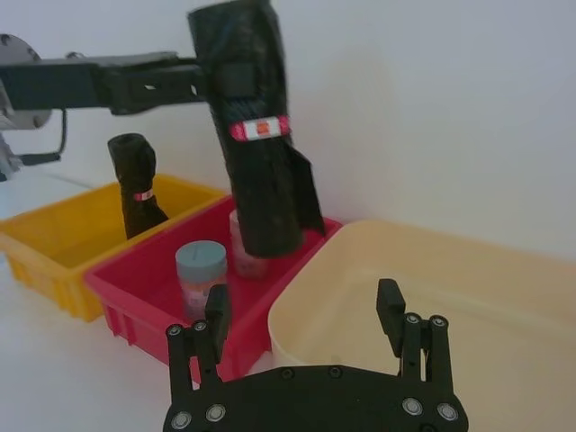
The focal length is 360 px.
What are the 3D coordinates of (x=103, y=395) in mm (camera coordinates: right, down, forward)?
(-161, 156, 304)

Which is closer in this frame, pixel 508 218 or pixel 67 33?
pixel 508 218

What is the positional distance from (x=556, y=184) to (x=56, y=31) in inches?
29.88

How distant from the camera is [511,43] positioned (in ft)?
1.030

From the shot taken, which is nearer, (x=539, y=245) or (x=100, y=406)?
(x=100, y=406)

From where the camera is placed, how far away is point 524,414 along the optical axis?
28.7 centimetres

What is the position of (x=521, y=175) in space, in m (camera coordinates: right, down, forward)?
(0.233, -0.041, 0.352)

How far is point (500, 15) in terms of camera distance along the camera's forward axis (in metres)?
0.309

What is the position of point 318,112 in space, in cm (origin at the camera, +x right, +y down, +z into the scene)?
(3.5, -12.6, 43.2)

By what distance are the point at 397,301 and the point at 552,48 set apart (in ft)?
0.956

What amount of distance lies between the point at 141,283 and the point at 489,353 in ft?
1.223

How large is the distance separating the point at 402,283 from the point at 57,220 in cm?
46.8

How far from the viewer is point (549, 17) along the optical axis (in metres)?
0.294

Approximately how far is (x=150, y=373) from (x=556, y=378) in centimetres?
37.2

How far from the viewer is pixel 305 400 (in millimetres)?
102

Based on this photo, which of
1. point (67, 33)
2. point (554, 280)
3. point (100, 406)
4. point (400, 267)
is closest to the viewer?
point (100, 406)

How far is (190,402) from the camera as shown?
0.104 m

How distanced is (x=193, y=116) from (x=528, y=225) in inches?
17.85

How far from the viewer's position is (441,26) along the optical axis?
13.18 inches

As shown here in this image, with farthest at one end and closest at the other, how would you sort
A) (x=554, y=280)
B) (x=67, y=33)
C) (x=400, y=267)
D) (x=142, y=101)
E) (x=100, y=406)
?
(x=67, y=33) → (x=400, y=267) → (x=554, y=280) → (x=100, y=406) → (x=142, y=101)

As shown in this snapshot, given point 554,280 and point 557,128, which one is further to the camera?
point 554,280

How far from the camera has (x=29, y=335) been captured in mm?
364

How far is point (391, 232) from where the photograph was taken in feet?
1.430
